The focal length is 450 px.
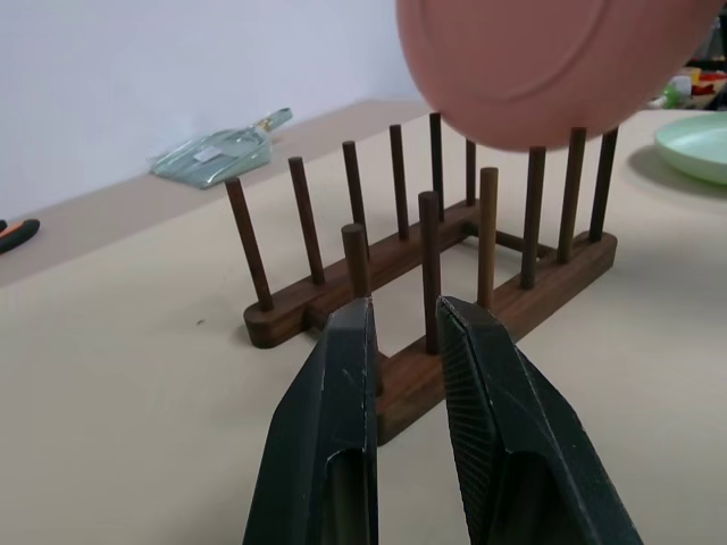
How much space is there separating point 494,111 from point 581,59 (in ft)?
0.185

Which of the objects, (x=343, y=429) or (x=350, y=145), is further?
(x=350, y=145)

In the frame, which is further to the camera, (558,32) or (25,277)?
(25,277)

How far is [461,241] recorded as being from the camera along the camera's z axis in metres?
0.336

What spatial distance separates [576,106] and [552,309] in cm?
11.0

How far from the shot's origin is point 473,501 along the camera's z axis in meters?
0.071

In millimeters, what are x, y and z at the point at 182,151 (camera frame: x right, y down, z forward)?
(-254, -172, 624)

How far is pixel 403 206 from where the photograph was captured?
0.313 m

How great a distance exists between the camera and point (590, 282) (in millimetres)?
271

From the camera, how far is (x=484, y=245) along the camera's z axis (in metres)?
0.208

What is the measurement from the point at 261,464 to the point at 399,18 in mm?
305

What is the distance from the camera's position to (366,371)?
0.229 ft

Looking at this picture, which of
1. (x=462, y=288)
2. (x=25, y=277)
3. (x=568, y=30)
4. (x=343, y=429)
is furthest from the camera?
(x=25, y=277)

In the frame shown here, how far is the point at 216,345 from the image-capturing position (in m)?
0.263

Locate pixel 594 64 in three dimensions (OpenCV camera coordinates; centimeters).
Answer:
(11.3, -10.3, 21.7)

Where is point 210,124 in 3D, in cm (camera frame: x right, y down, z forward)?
(-24.1, -23.8, 70.5)

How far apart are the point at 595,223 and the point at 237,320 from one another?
23.2 cm

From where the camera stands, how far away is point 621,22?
202 mm

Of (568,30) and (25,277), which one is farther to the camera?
(25,277)

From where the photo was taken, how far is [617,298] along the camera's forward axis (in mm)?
258

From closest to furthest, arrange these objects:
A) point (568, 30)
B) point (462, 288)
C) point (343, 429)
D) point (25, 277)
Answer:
1. point (343, 429)
2. point (568, 30)
3. point (462, 288)
4. point (25, 277)

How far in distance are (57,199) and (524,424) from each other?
66.6cm

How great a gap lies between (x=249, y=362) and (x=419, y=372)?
0.325 feet
